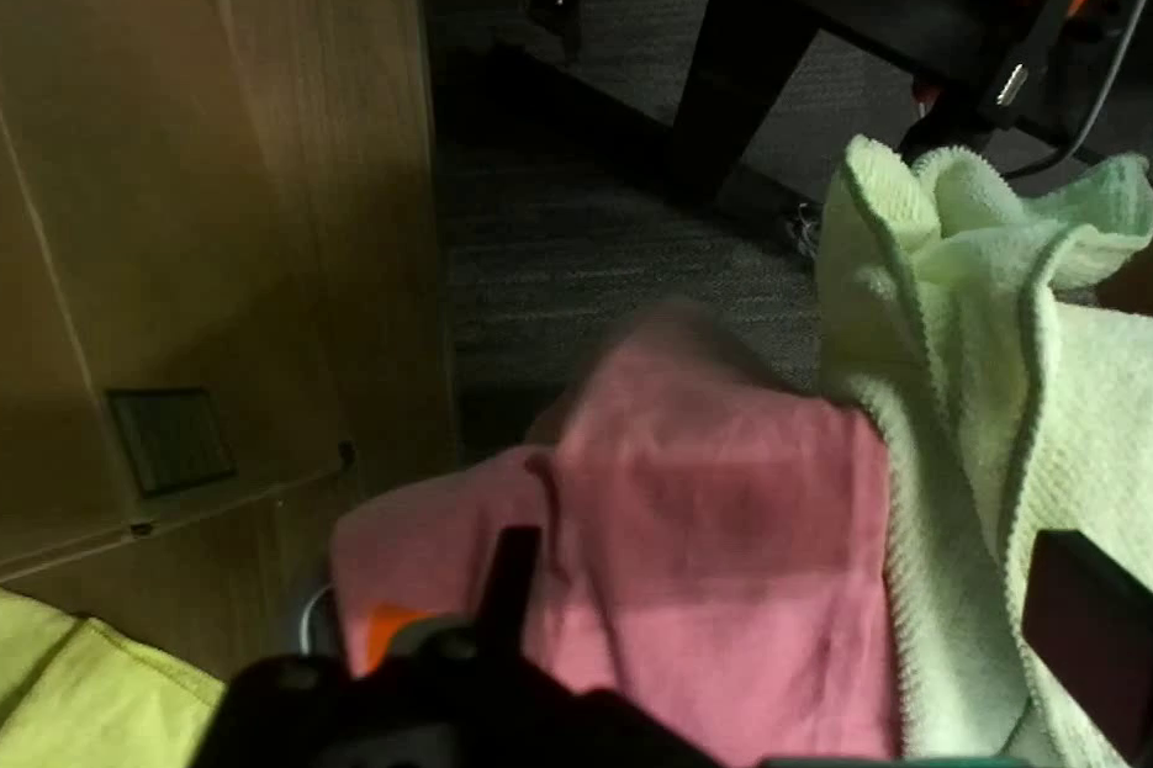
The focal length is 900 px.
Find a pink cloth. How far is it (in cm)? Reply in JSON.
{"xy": [704, 493], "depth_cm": 19.8}
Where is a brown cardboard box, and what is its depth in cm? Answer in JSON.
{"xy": [57, 265], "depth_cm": 28.4}
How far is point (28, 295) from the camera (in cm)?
28.1
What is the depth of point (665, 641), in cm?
20.2
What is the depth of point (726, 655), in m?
0.203
